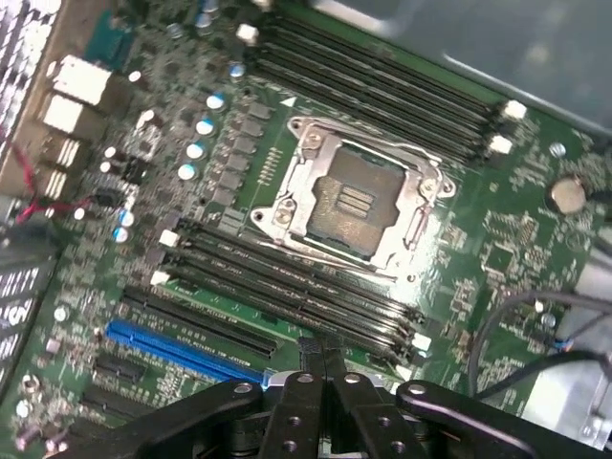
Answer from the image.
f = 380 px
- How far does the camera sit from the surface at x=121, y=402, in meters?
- 0.211 m
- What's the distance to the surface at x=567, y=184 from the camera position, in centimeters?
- 21.6 cm
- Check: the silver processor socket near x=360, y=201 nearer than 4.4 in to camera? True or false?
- False
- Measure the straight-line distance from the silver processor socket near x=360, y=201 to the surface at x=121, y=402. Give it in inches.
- 6.9 in
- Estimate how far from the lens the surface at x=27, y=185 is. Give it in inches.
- 7.4 in
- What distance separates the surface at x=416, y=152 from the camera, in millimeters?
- 215 mm
